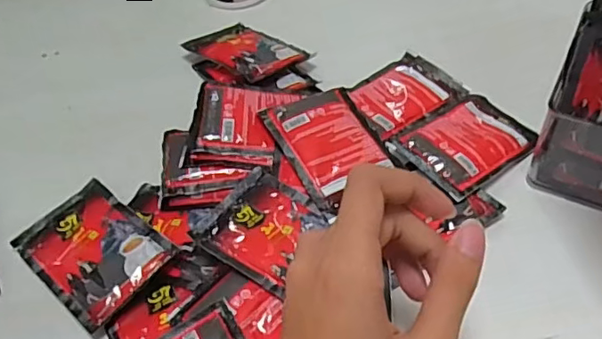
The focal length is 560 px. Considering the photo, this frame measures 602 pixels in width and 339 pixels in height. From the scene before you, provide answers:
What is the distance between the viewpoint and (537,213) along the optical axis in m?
0.36

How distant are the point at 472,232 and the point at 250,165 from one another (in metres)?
0.17

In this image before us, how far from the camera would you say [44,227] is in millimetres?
369

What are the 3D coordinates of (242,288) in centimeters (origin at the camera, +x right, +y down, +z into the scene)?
(-3.3, 6.7, 31.5)

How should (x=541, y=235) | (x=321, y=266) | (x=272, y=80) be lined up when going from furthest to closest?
(x=272, y=80)
(x=541, y=235)
(x=321, y=266)

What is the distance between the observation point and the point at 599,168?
0.34 m

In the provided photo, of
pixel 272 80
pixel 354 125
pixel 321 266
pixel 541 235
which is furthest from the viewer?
pixel 272 80

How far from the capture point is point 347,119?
38.5 cm

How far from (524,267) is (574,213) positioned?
6.1 centimetres

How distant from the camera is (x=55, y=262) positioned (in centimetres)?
34.9

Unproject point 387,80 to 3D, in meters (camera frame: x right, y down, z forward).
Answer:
(0.069, -0.071, 0.447)

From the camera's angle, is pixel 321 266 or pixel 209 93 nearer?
pixel 321 266

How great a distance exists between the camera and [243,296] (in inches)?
12.29

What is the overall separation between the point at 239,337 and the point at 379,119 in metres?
0.20

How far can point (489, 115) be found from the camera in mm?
413

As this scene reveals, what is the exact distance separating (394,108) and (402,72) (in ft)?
0.14

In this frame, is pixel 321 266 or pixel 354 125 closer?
pixel 321 266

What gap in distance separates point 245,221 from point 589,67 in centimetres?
21.2

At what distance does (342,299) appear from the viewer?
21.1 centimetres

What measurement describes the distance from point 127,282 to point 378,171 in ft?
0.58

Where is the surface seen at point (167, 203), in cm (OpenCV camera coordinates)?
(-8.9, 2.3, 37.5)

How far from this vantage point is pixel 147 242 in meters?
0.35
